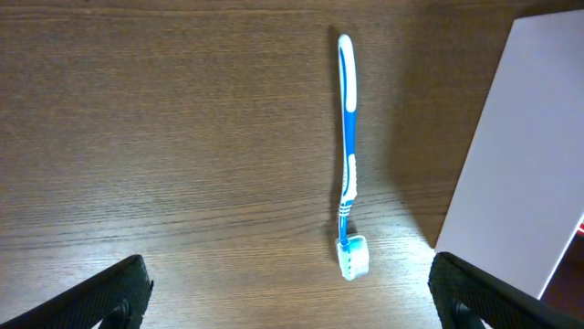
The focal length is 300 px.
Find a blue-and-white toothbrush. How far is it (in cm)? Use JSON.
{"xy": [351, 249], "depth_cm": 23.9}
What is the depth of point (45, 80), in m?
0.19
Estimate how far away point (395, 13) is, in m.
0.19
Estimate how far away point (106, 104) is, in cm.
20.1
